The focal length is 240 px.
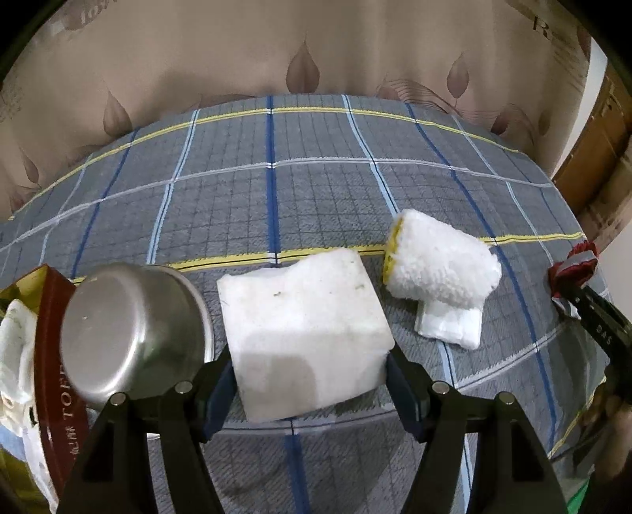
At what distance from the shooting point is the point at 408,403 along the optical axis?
0.072 metres

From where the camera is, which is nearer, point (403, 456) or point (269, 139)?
point (403, 456)

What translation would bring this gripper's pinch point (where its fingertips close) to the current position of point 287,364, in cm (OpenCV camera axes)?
(-1.0, 0.2, -3.9)

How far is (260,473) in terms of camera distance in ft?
0.320

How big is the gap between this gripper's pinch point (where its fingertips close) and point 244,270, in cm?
6.6

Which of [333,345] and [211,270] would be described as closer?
[333,345]

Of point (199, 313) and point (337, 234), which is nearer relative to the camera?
point (199, 313)

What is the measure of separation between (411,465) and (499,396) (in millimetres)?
78

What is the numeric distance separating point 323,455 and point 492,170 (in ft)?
1.277

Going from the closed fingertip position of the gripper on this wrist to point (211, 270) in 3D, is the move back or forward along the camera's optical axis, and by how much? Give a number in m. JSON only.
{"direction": "forward", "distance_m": 0.030}

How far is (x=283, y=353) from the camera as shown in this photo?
0.306ft

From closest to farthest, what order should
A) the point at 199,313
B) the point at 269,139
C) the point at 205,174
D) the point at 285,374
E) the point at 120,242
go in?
the point at 285,374
the point at 199,313
the point at 120,242
the point at 205,174
the point at 269,139

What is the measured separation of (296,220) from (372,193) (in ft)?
0.248

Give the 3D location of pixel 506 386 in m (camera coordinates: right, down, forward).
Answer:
(0.143, 0.083, 0.121)

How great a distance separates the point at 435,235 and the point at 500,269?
52mm

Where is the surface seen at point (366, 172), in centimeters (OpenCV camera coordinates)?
(5.3, -9.8, 21.9)

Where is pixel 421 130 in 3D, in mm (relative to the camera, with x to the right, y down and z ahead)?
(155, -201, 276)

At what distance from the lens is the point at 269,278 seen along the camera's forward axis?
0.344 ft

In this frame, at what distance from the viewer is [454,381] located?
12.6 centimetres

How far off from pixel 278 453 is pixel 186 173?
0.830 feet

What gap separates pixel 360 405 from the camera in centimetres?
12.0

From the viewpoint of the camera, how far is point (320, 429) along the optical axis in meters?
0.113

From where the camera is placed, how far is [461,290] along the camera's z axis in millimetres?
108

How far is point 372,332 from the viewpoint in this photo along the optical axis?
0.327 feet

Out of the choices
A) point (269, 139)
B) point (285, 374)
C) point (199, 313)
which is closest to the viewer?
point (285, 374)

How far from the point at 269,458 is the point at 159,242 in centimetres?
17.7

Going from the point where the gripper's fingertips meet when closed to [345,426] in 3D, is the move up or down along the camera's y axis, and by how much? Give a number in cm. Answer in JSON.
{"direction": "down", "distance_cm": 5.0}
